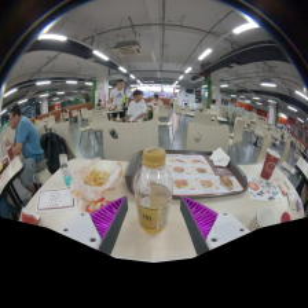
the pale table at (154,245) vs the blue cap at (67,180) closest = the pale table
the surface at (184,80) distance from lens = 247.5 in
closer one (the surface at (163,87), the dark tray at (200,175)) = the dark tray at (200,175)
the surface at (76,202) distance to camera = 10.2 in
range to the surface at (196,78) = 232.7 in
